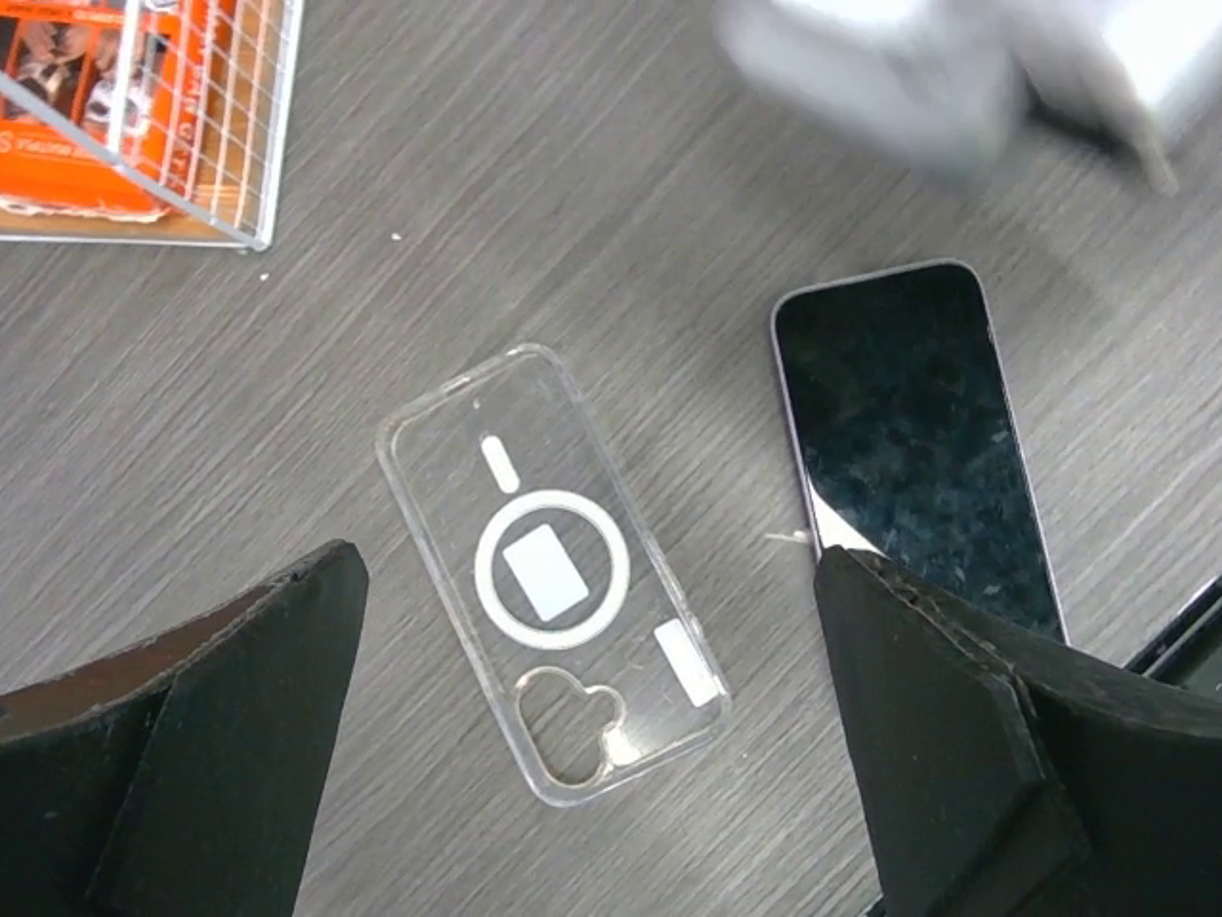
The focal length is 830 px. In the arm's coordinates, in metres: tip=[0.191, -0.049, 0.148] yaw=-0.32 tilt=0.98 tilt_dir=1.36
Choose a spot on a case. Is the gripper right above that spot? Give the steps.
Case: at (562, 593)
Spot straight below the gripper: (674, 552)
Offset right in the picture ≈ -0.040 m
Offset up in the picture ≈ -0.014 m
Picture right, in the arm's axes = (cos(yaw), sin(yaw)) = (cos(-0.32), sin(-0.32)) = (0.949, -0.315)
Picture up, in the arm's axes = (-sin(yaw), cos(yaw)) = (0.315, 0.949)
Move = offset right × picture right + offset up × picture up = -0.040 × (0.949, -0.315) + (-0.014) × (0.315, 0.949) = (-0.042, -0.001) m
Target = tip + move = (0.191, -0.049) + (-0.042, -0.001) = (0.149, -0.050) m
Length of the move = √((-0.042)² + (-0.001)²) = 0.042 m
Lined up (within 0.02 m)? 0.042 ≥ 0.02, so no
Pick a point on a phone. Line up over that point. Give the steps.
Phone: at (915, 482)
Spot straight below the gripper: (674, 552)
Offset right in the picture ≈ 0.081 m
Offset up in the picture ≈ 0.024 m
Picture right, in the arm's axes = (cos(yaw), sin(yaw)) = (cos(-0.32), sin(-0.32)) = (0.949, -0.315)
Picture up, in the arm's axes = (-sin(yaw), cos(yaw)) = (0.315, 0.949)
Move = offset right × picture right + offset up × picture up = 0.081 × (0.949, -0.315) + 0.024 × (0.315, 0.949) = (0.084, -0.003) m
Target = tip + move = (0.191, -0.049) + (0.084, -0.003) = (0.275, -0.052) m
Length of the move = √(0.084² + (-0.003)²) = 0.084 m
Lined up before moving (within 0.02 m)? 0.084 ≥ 0.02, so no
